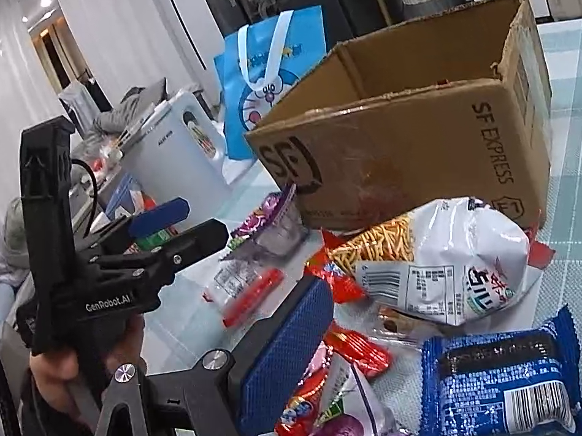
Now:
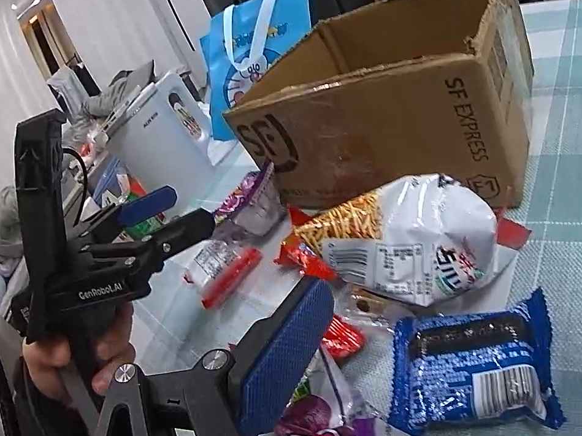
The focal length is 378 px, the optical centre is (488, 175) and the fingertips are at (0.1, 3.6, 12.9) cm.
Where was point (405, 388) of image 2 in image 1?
[435, 406]
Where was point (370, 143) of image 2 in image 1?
[395, 165]
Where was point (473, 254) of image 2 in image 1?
[505, 274]
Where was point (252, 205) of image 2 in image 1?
[274, 225]
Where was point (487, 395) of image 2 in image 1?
[518, 411]
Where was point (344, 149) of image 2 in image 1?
[368, 172]
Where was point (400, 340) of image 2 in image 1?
[429, 359]
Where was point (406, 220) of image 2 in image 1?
[437, 243]
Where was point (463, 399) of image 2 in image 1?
[495, 415]
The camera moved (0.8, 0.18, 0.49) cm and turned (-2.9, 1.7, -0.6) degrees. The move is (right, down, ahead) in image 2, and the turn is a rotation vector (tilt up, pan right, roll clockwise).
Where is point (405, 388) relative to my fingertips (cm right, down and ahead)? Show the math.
Match in image 1: (435, 406)
Lens distortion: too large to triangulate
Depth by eye ≈ 15.0 cm
Right of the camera ≈ -3.8 cm
Down from the camera ≈ 9.7 cm
Offset = (right, down, depth) − fingertips = (-3.8, 9.7, 15.0) − (0.1, 3.6, 12.9) = (-3.9, 6.1, 2.1) cm
Would closing now pinch that exact spot? no
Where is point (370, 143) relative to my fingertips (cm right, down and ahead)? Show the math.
Match in image 1: (395, 165)
Lens distortion: too large to triangulate
Depth by eye ≈ 22.5 cm
Right of the camera ≈ -7.3 cm
Down from the camera ≈ -2.0 cm
Offset = (right, down, depth) − fingertips = (-7.3, -2.0, 22.5) − (0.1, 3.6, 12.9) = (-7.4, -5.6, 9.6) cm
Would closing now pinch that exact spot? no
